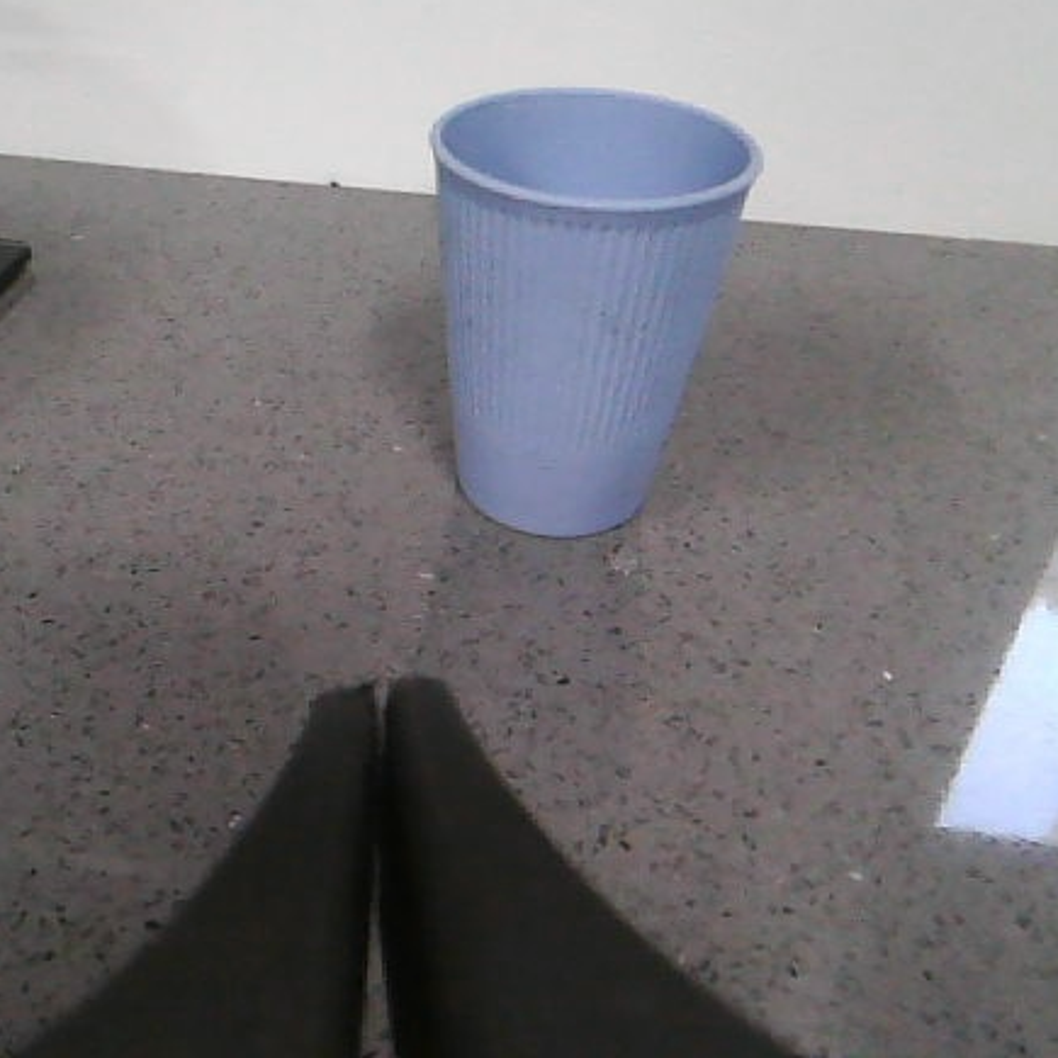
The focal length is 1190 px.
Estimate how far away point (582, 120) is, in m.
0.331
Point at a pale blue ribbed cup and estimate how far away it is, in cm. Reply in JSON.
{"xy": [589, 205], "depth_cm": 26.3}
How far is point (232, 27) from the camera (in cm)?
52.3
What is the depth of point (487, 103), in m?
0.321
